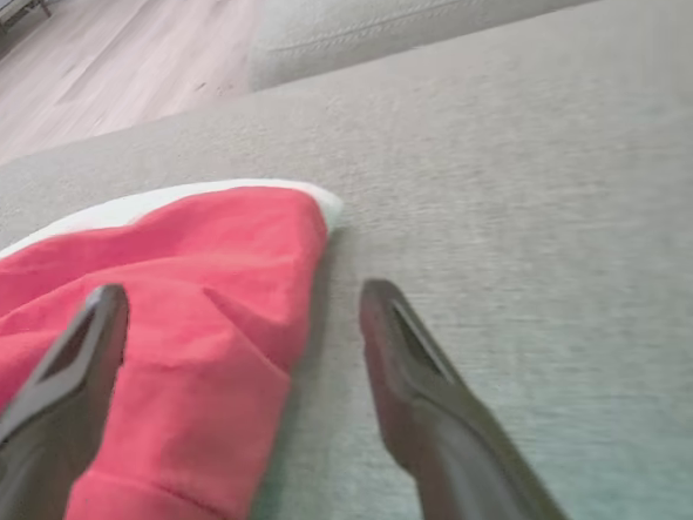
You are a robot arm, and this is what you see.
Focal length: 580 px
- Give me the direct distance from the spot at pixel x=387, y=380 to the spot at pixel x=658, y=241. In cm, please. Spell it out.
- twelve centimetres
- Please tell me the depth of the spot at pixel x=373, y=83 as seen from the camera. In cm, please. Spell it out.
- thirty centimetres
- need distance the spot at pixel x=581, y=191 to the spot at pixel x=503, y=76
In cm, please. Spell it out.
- nine centimetres
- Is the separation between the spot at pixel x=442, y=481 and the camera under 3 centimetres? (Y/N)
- N
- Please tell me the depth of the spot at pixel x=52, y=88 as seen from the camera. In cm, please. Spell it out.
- one hundred seventy-seven centimetres
